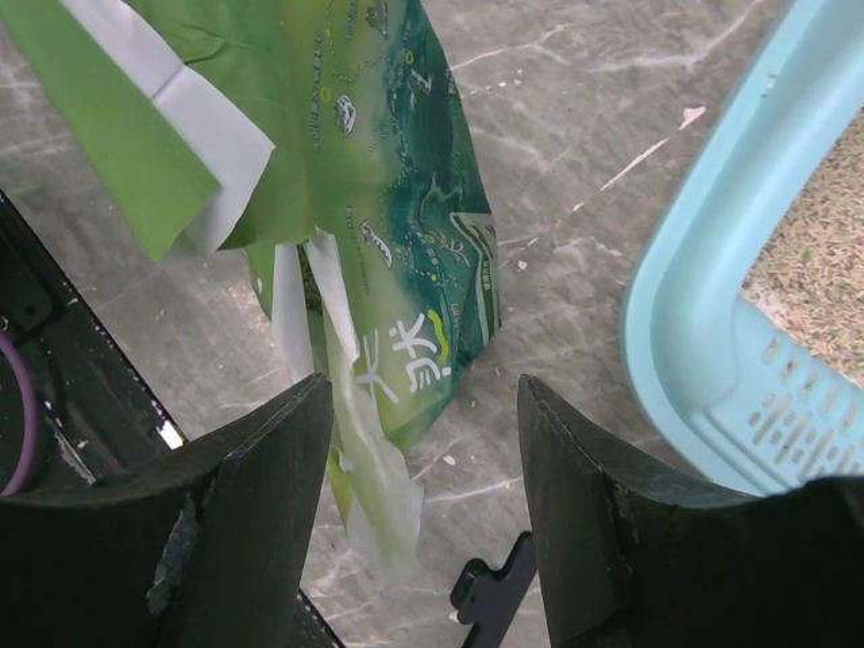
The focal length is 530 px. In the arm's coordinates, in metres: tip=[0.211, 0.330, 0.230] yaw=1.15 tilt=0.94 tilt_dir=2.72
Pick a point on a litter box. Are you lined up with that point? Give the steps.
Litter box: pixel (760, 415)
Going straight down, the gripper lands at: (431, 375)
Error right in the image ~ 0.162 m
Error up in the image ~ -0.022 m
Image right, in the arm's axes = (cos(yaw), sin(yaw)) = (cos(1.15), sin(1.15)) = (0.408, 0.913)
Image up, in the arm's axes = (-sin(yaw), cos(yaw)) = (-0.913, 0.408)
Move = error right * image right + error up * image up = 0.162 * (0.408, 0.913) + (-0.022) * (-0.913, 0.408) = (0.086, 0.139) m
Goal = tip + move = (0.211, 0.330) + (0.086, 0.139) = (0.297, 0.469) m
Length of the move = sqrt(0.086**2 + 0.139**2) = 0.163 m
Lined up (within 0.02 m)? 0.163 >= 0.02, so no
